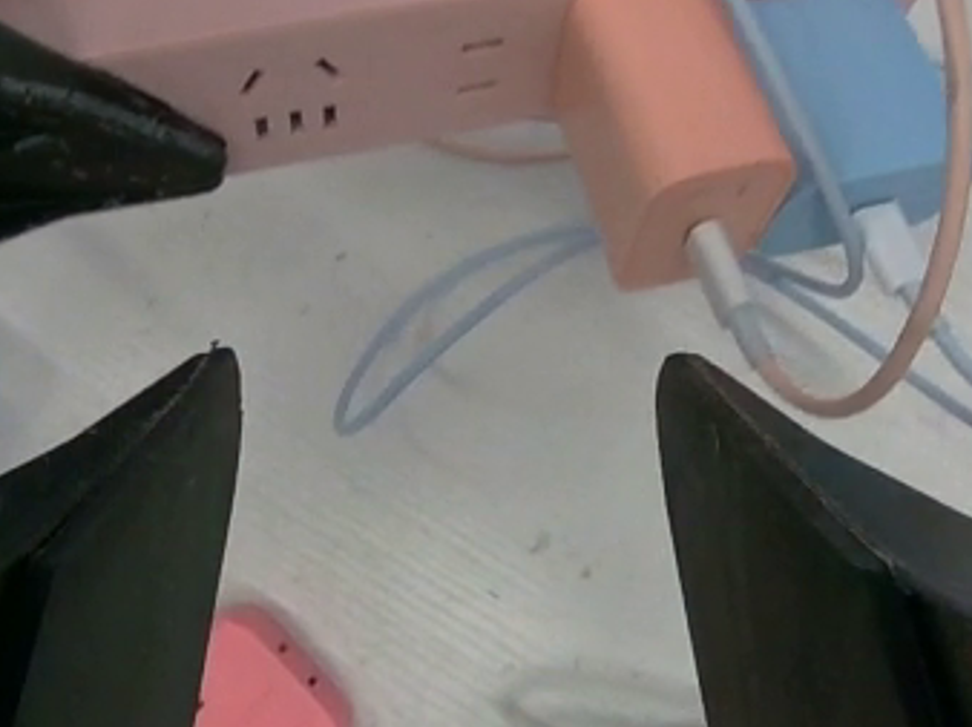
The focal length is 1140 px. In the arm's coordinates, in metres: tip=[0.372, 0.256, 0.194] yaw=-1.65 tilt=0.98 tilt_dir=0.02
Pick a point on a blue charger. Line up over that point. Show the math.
Blue charger: pixel (867, 81)
Spot straight below the gripper: (539, 367)
Gap right in the image ≈ 0.066 m
Gap up in the image ≈ 0.052 m
Image right, in the arm's axes = (cos(yaw), sin(yaw)) = (cos(-1.65), sin(-1.65)) = (-0.079, -0.997)
Image up, in the arm's axes = (-sin(yaw), cos(yaw)) = (0.997, -0.079)
Move = gap right × image right + gap up × image up = 0.066 × (-0.079, -0.997) + 0.052 × (0.997, -0.079) = (0.047, -0.070) m
Target = tip + move = (0.372, 0.256) + (0.047, -0.070) = (0.419, 0.186) m
Distance to move = √(0.047² + (-0.070)²) = 0.084 m
Lined up to begin with (within 0.02 m)? 0.084 ≥ 0.02, so no
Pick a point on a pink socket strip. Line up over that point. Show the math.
Pink socket strip: pixel (323, 33)
Spot straight below the gripper: (539, 367)
Gap right in the image ≈ -0.026 m
Gap up in the image ≈ 0.056 m
Image right, in the arm's axes = (cos(yaw), sin(yaw)) = (cos(-1.65), sin(-1.65)) = (-0.079, -0.997)
Image up, in the arm's axes = (-sin(yaw), cos(yaw)) = (0.997, -0.079)
Move = gap right × image right + gap up × image up = -0.026 × (-0.079, -0.997) + 0.056 × (0.997, -0.079) = (0.058, 0.021) m
Target = tip + move = (0.372, 0.256) + (0.058, 0.021) = (0.430, 0.277) m
Distance to move = √(0.058² + 0.021²) = 0.062 m
Lined up to begin with (within 0.02 m)? 0.062 ≥ 0.02, so no
